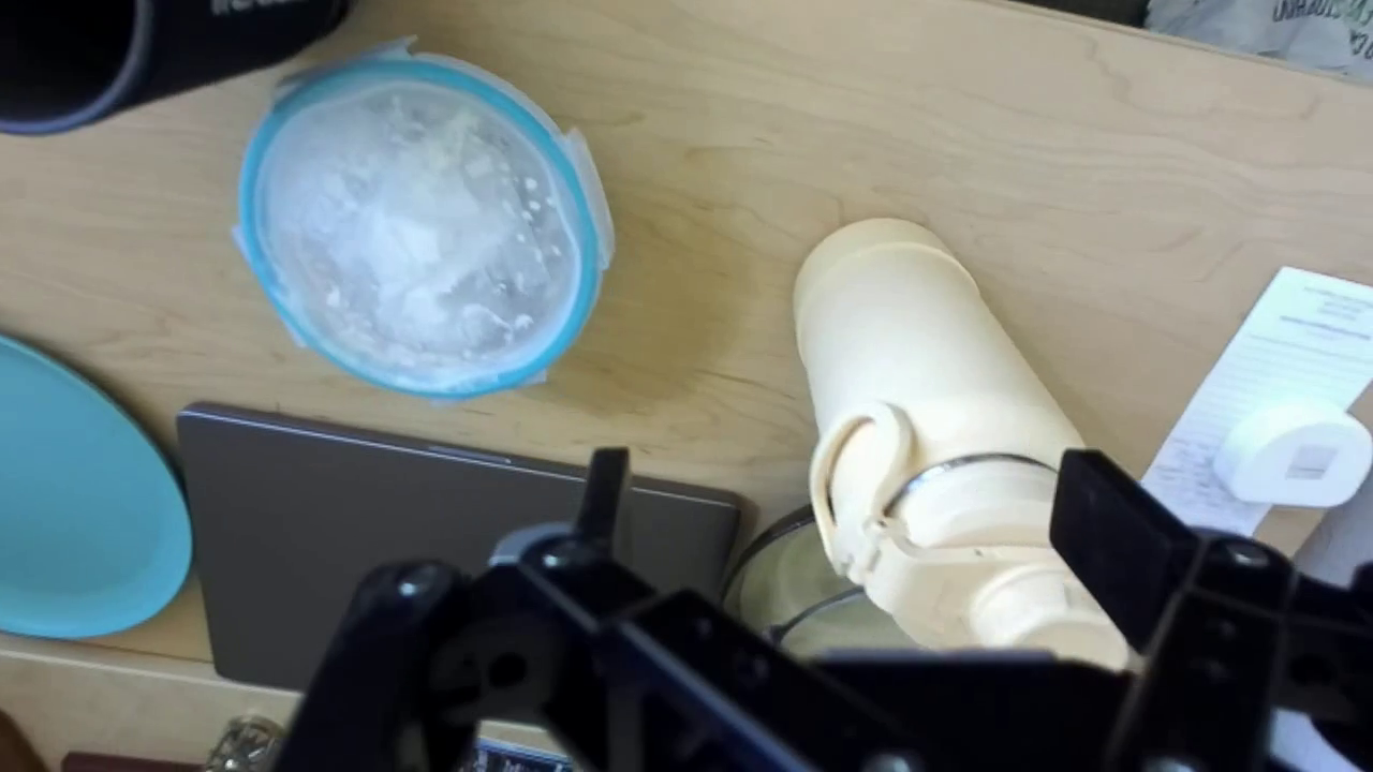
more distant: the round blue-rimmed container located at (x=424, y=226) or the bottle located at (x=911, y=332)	round blue-rimmed container
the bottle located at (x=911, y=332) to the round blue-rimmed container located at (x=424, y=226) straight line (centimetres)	22.1
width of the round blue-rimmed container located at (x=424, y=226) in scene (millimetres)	161
